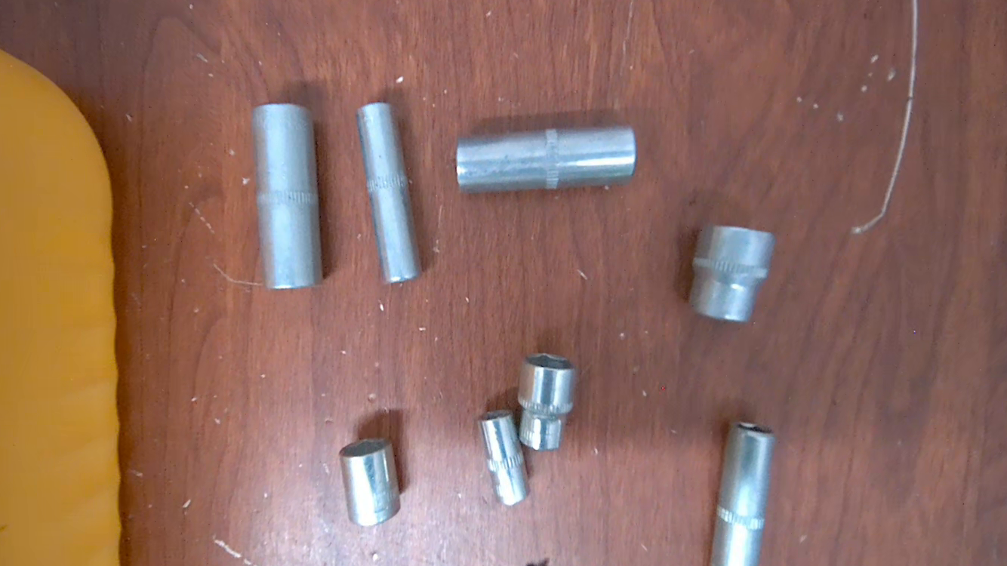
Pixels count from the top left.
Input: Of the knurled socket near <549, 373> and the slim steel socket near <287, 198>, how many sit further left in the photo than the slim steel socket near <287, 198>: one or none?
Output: none
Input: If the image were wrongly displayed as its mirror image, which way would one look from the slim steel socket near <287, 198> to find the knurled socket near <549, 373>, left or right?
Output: left
